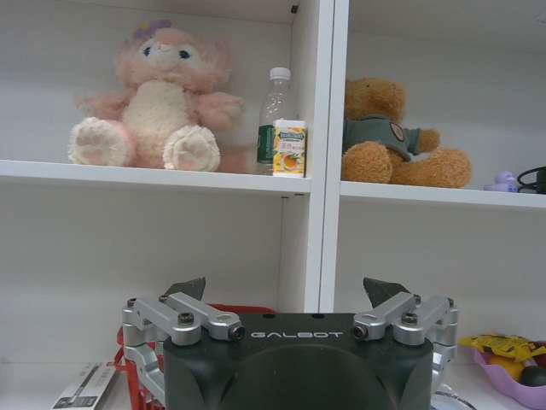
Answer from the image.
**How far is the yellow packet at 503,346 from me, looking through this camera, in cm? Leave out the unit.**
59.8

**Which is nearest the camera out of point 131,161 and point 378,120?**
point 131,161

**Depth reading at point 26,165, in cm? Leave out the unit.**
38.3

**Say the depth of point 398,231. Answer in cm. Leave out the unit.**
67.8

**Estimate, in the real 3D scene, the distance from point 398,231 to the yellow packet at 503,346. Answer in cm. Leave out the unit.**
26.8

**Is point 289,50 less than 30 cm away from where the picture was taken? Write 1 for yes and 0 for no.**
0

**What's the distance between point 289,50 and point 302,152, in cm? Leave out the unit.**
31.0

